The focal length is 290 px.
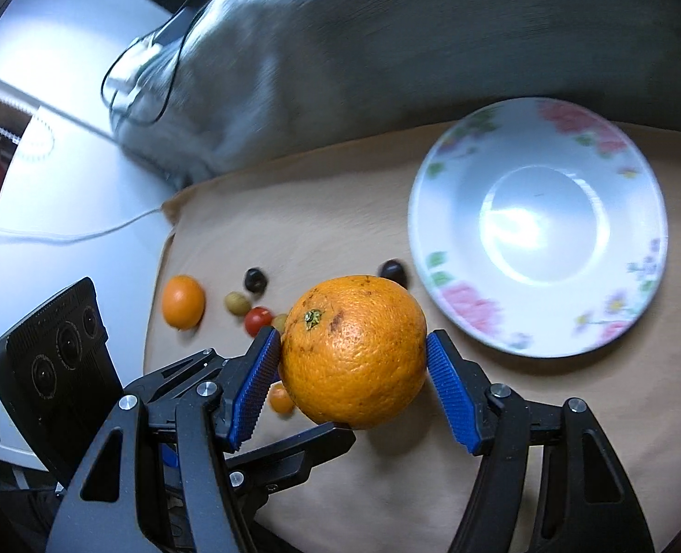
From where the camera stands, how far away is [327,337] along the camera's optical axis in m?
0.107

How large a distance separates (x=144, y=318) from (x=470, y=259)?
1.808 ft

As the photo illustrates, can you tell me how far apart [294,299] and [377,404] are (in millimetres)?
181

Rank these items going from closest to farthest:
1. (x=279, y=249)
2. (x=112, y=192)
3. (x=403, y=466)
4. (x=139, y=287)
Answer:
(x=403, y=466) → (x=279, y=249) → (x=112, y=192) → (x=139, y=287)

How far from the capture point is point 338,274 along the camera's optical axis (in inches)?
9.76

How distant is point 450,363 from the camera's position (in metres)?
0.091

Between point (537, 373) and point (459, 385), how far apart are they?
0.369ft

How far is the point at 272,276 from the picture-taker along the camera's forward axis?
29.5 cm

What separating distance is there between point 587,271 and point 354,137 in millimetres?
220

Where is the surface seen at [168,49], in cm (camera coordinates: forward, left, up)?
(17.5, 17.5, 22.1)

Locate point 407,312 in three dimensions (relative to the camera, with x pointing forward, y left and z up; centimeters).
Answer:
(11.5, -2.8, -1.5)

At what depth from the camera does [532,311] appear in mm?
143

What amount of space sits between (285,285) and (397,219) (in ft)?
0.423

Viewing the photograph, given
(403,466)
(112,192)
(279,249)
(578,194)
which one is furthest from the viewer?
(112,192)

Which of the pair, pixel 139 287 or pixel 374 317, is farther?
pixel 139 287

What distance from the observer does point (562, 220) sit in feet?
0.483

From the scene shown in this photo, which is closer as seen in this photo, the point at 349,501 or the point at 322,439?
the point at 322,439

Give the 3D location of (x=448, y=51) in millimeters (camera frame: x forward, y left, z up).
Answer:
(129, -68, 141)

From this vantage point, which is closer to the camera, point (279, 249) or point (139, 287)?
point (279, 249)

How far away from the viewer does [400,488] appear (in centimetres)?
17.1

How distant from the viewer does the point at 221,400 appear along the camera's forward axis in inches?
2.91

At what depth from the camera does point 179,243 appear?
455mm

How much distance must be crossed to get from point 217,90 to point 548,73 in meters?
0.272
